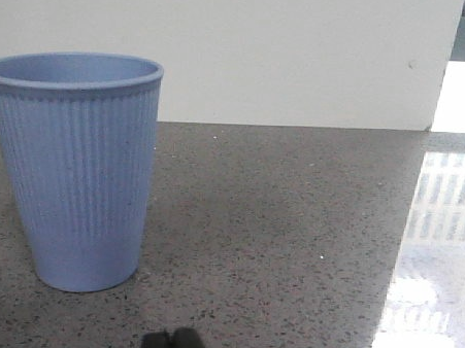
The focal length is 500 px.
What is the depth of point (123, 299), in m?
0.26
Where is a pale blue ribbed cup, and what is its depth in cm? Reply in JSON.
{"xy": [77, 170], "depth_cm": 21.8}
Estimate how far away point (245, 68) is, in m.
0.53
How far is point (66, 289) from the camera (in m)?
0.26
